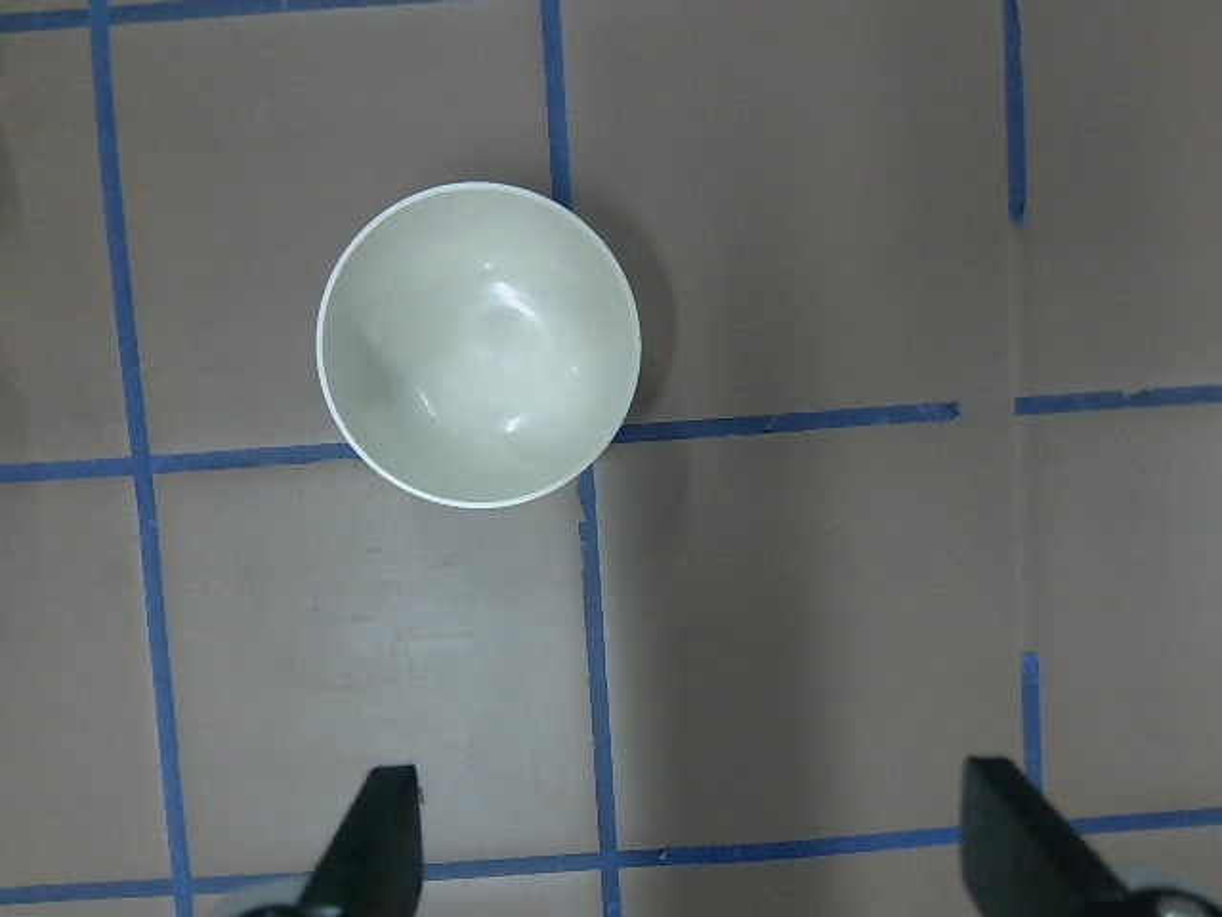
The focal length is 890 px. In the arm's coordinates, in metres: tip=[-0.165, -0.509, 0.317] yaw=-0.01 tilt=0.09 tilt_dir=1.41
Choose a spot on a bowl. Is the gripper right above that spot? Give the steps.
Bowl: at (478, 342)
Where the gripper would land: (636, 551)
Offset right in the image ≈ -0.082 m
Offset up in the image ≈ 0.114 m
Image right, in the arm's axes = (cos(yaw), sin(yaw)) = (cos(-0.01), sin(-0.01)) = (1.000, -0.010)
Image up, in the arm's axes = (-sin(yaw), cos(yaw)) = (0.010, 1.000)
Move = offset right × image right + offset up × image up = -0.082 × (1.000, -0.010) + 0.114 × (0.010, 1.000) = (-0.081, 0.115) m
Goal = tip + move = (-0.165, -0.509) + (-0.081, 0.115) = (-0.246, -0.394) m
Length of the move = √((-0.081)² + 0.115²) = 0.141 m
Lined up (within 0.02 m)? 0.141 ≥ 0.02, so no
